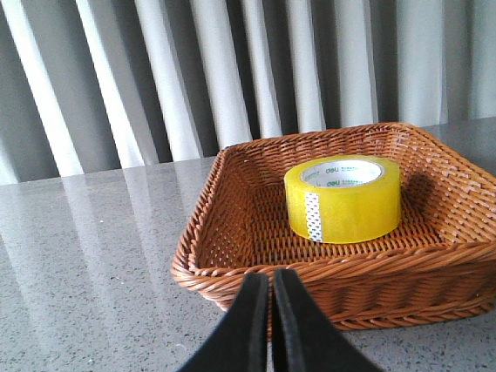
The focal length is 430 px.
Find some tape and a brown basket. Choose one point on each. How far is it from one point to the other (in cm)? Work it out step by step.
Tape: at (343, 198), depth: about 37.2 cm
Brown basket: at (469, 230), depth: about 34.2 cm
Offset across the image: about 9.8 cm
Depth offset = 37.2 - 34.2 = 3.0 cm
Distance = sqrt(offset across the image^2 + depth offset^2) = sqrt(9.8^2 + 3.0^2) = 10.2 cm
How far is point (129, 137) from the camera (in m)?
0.76
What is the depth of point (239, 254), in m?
0.37
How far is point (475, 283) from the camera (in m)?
0.27
